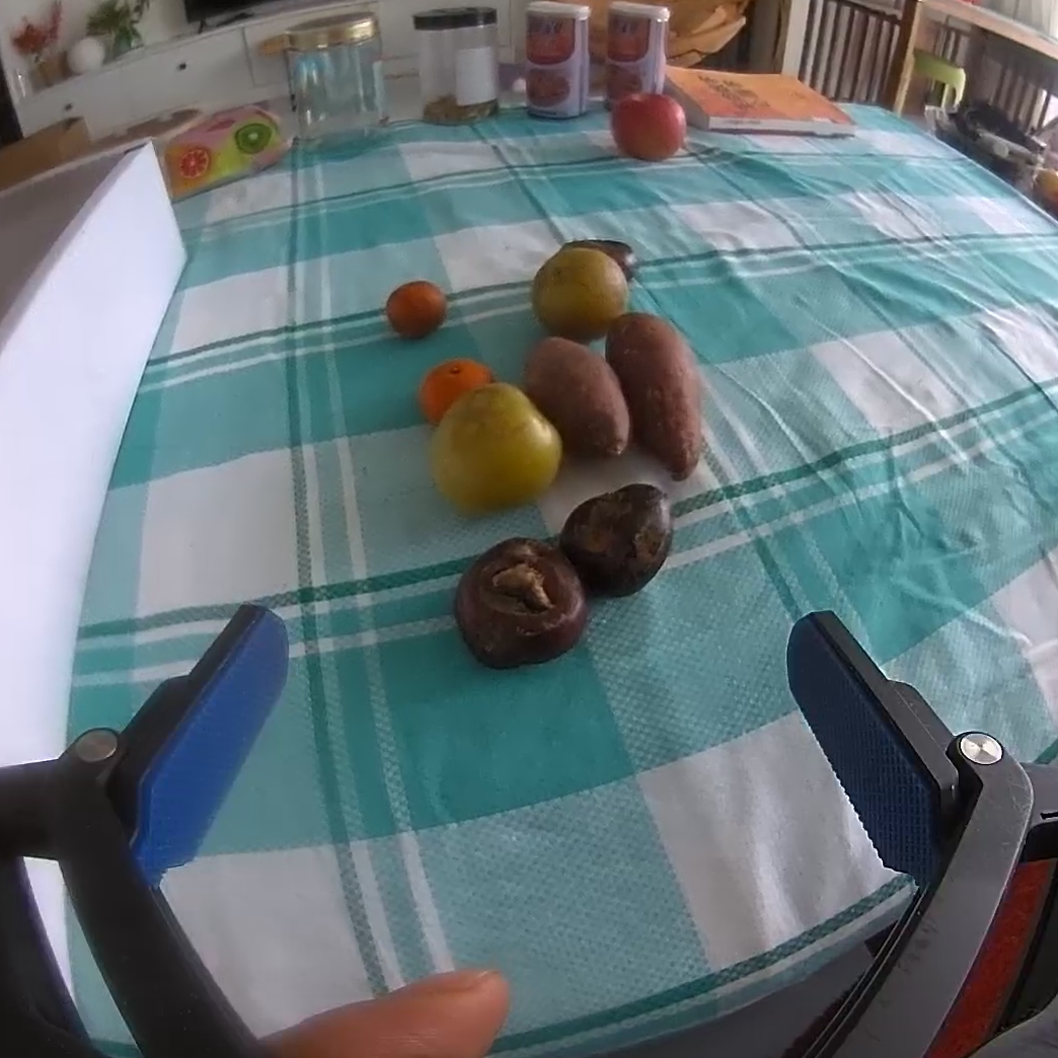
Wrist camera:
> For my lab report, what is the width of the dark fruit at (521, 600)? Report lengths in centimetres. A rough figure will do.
It measures about 4 cm.
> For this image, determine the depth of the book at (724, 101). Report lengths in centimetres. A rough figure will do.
It's roughly 58 cm from the lens.
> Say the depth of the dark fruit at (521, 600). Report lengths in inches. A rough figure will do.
It's roughly 8 in from the lens.
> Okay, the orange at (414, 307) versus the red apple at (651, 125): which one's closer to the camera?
The orange is closer.
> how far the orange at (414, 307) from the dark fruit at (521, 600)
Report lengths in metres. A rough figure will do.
Roughly 0.18 m in a straight line.
